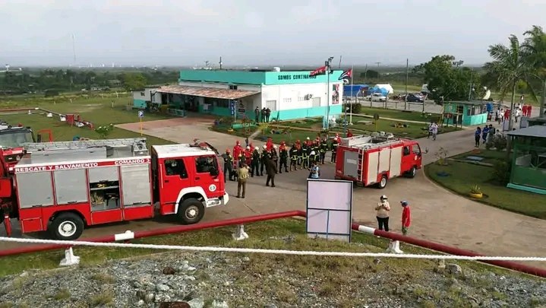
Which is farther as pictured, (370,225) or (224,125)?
(224,125)

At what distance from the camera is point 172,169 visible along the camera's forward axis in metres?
13.4

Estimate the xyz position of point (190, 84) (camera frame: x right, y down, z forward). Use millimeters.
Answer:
(-8994, -7592, 48469)

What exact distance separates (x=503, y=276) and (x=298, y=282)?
4.34m

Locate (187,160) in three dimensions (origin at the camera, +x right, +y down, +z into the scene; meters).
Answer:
(-2.57, 0.18, 13.48)

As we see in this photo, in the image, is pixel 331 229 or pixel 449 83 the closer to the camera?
pixel 331 229

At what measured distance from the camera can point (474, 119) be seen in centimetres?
3888

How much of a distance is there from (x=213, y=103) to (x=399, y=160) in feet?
91.4

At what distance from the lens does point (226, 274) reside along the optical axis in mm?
7613

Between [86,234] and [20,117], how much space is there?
3536 cm

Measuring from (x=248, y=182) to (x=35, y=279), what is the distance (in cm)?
1214

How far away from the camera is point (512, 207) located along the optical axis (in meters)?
16.2

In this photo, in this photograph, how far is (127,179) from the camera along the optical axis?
12672mm

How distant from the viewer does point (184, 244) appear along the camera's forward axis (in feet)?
38.7

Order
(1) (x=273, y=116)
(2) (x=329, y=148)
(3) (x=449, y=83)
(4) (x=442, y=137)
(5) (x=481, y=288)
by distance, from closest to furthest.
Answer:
(5) (x=481, y=288)
(2) (x=329, y=148)
(4) (x=442, y=137)
(1) (x=273, y=116)
(3) (x=449, y=83)

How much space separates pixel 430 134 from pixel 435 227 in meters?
19.8

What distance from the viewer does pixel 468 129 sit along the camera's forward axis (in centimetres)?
3644

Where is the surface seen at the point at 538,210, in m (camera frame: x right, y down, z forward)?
(9.40, 1.99, 15.77)

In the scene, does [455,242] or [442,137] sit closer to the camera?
[455,242]

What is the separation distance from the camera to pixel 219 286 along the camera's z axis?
23.2 feet

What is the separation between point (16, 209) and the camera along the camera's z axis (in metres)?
12.4

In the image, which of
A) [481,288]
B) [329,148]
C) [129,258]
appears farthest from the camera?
[329,148]

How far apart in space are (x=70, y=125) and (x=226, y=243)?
3011 cm
